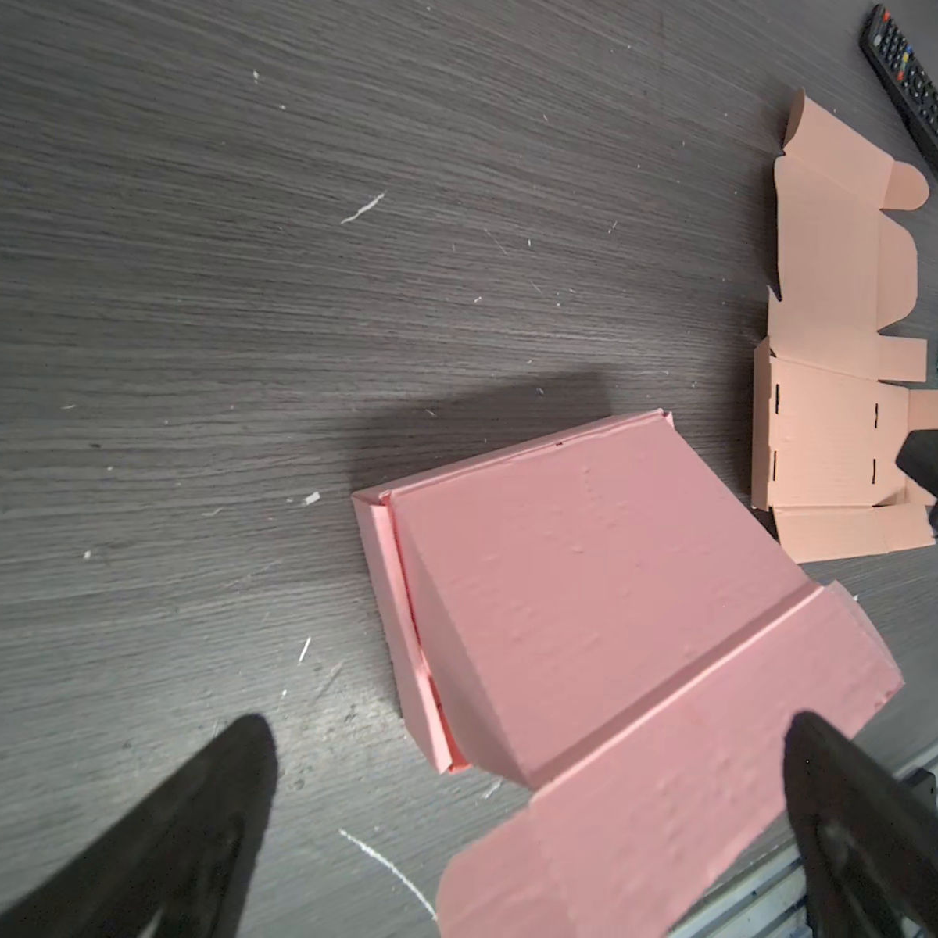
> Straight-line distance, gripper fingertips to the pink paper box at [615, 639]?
0.085m
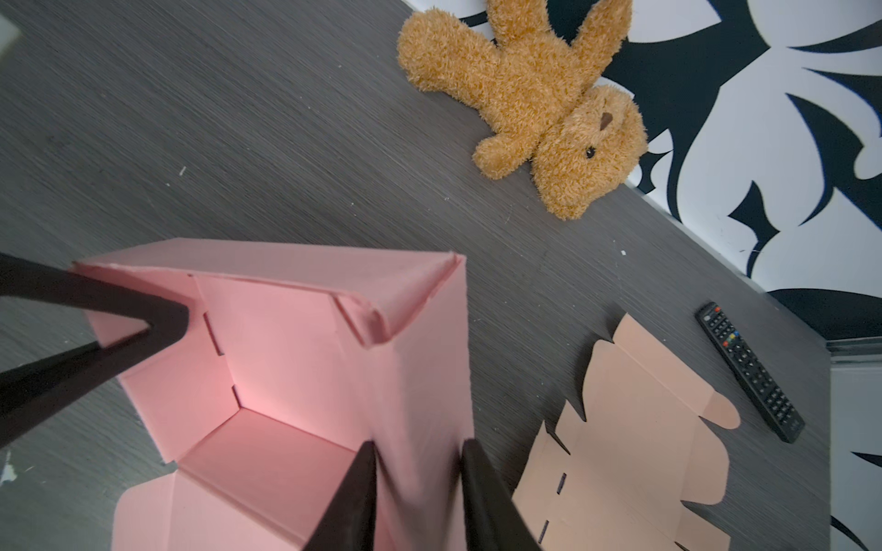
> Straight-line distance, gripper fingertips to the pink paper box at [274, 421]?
0.118m
